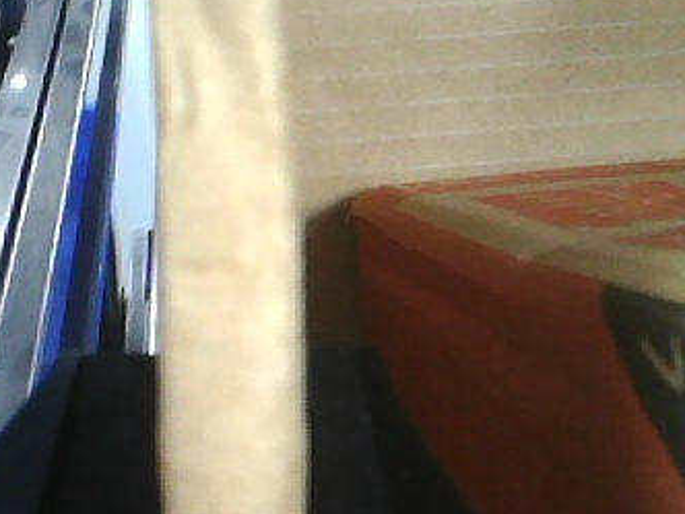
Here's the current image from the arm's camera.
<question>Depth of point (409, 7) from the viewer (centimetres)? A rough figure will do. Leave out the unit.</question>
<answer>26</answer>
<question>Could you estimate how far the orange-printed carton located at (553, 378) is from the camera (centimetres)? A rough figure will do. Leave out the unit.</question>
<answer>17</answer>
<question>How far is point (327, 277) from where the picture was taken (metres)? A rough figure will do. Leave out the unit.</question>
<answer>0.27</answer>
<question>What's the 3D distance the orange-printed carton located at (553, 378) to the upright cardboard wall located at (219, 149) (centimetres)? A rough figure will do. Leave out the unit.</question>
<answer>11</answer>
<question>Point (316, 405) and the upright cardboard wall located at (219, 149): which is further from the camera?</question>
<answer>point (316, 405)</answer>
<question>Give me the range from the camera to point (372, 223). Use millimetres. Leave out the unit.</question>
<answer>243</answer>
